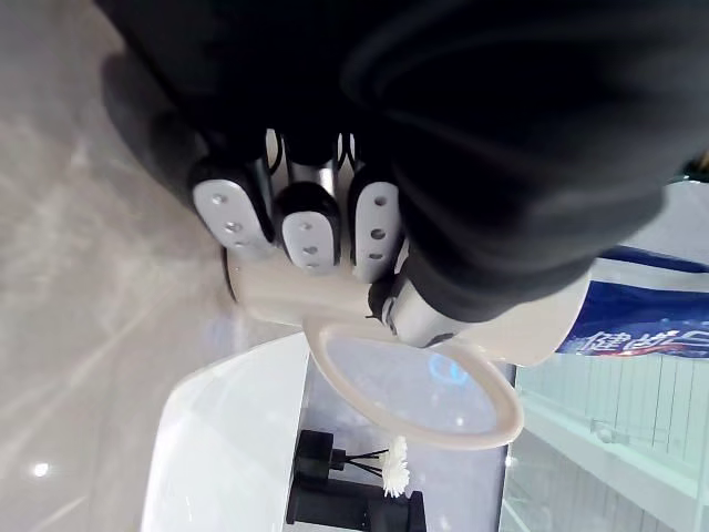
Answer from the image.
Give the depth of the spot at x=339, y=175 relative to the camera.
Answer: The camera is 11.0 centimetres from the spot at x=339, y=175.
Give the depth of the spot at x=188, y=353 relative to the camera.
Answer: The camera is 13.3 centimetres from the spot at x=188, y=353.
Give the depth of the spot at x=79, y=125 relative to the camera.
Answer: The camera is 7.2 centimetres from the spot at x=79, y=125.
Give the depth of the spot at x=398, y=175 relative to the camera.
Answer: The camera is 7.4 centimetres from the spot at x=398, y=175.
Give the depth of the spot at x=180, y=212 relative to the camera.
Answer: The camera is 11.2 centimetres from the spot at x=180, y=212.
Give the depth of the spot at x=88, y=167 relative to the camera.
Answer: The camera is 7.6 centimetres from the spot at x=88, y=167.
